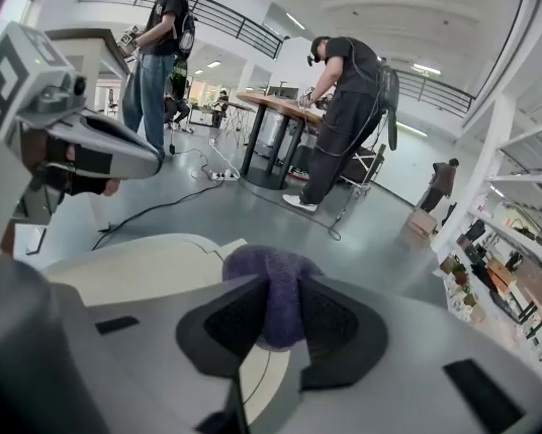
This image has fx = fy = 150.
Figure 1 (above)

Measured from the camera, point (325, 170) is 1006 mm away.
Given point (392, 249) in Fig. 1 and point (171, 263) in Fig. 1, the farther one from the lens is point (392, 249) in Fig. 1.
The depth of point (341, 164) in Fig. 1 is 1008 mm.
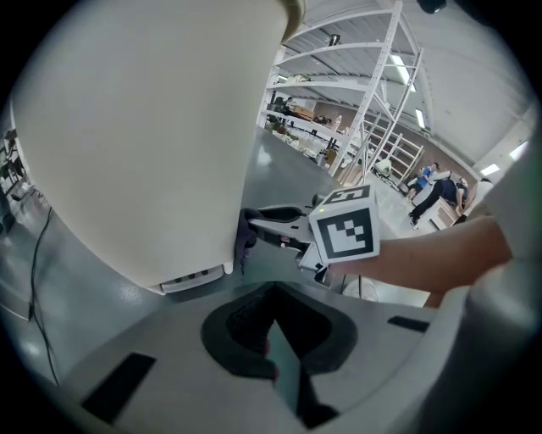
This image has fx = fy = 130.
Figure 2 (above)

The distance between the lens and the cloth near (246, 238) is 216 mm.
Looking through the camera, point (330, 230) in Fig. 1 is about 1141 mm away.
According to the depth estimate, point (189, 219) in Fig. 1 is 782 mm from the camera.
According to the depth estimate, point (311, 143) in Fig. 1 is 1791 mm from the camera.
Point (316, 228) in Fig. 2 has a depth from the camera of 137 mm.
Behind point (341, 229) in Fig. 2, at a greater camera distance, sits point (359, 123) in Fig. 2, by 561 mm.
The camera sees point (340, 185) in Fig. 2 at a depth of 848 mm.
